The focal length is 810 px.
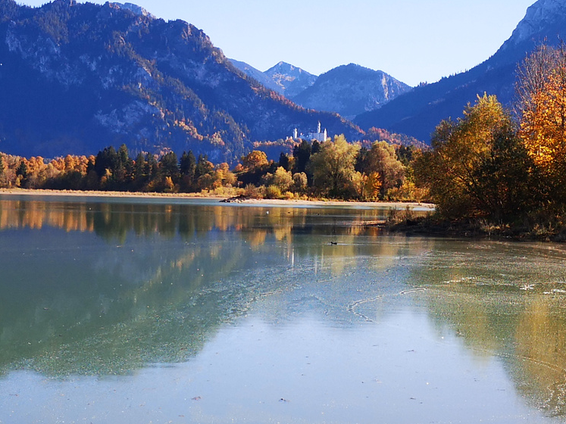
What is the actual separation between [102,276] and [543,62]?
32275mm

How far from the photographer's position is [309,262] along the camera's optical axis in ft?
68.1

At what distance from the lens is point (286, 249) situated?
2518 centimetres

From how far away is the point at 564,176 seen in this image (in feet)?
96.9

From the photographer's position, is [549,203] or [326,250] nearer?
[326,250]

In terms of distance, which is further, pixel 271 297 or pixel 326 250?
pixel 326 250

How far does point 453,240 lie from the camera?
30079 mm

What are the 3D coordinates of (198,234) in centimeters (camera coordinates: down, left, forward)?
(92, 333, 3308)

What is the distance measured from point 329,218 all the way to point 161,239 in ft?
76.2

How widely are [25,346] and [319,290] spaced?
6.62 metres

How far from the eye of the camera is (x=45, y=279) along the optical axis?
16.2 metres

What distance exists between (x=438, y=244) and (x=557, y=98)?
33.5 ft

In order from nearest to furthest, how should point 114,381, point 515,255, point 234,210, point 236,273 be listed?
point 114,381 → point 236,273 → point 515,255 → point 234,210

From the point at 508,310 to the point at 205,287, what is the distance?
5899mm

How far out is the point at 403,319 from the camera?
38.3 feet

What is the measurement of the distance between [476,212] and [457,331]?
24.9 m

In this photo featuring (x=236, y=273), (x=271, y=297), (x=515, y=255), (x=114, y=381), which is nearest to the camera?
(x=114, y=381)

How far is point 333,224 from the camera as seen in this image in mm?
42817

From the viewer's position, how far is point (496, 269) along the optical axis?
18.5m

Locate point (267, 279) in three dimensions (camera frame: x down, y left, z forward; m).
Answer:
(1.40, 0.28, 16.75)

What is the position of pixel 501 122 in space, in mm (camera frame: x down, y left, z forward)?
(-3973, -9768, 35639)

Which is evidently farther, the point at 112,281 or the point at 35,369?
the point at 112,281

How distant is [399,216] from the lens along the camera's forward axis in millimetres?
44204
